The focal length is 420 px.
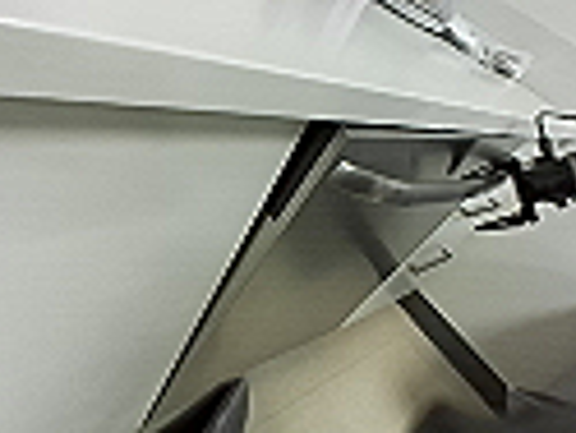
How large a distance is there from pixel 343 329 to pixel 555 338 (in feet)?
2.153

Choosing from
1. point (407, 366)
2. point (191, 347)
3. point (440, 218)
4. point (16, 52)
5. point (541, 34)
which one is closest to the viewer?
point (16, 52)

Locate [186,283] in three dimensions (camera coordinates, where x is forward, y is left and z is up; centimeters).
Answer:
(52.6, 12.6, -8.3)

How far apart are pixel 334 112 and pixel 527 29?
1.140 meters

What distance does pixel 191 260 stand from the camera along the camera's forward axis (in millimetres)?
493

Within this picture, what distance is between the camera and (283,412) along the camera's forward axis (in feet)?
3.599

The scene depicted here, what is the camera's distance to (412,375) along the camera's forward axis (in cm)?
139.4

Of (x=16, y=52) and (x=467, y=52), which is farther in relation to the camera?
(x=467, y=52)

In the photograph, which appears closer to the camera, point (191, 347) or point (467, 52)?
point (191, 347)

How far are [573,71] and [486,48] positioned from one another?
27.9 cm

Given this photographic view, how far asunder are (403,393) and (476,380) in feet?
1.048

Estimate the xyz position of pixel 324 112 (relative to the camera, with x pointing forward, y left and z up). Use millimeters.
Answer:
(376, -34, 94)

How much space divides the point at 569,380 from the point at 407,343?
1.626 ft

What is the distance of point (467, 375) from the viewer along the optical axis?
1464mm

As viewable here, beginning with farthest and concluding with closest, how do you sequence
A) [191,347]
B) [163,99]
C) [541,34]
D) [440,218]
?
[541,34]
[440,218]
[191,347]
[163,99]

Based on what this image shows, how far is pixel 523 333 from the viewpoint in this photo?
4.347ft

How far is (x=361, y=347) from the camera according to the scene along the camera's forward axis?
1.386 metres

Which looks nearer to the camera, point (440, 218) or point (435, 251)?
point (440, 218)

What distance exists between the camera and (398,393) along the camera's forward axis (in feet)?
4.308

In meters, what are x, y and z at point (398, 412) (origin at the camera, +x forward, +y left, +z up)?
(1.261, -0.338, -0.597)

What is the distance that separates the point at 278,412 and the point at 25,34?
107.8 cm

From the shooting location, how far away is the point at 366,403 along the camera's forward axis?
4.049 ft

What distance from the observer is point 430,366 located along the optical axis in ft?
4.806
